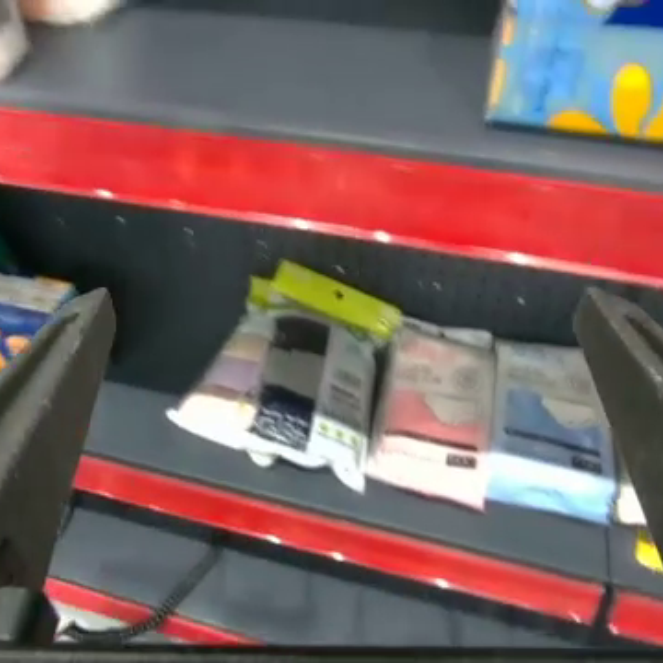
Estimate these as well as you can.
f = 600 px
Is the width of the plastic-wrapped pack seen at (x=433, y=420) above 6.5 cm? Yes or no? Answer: Yes
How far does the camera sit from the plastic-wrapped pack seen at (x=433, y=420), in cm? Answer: Around 70.3 cm
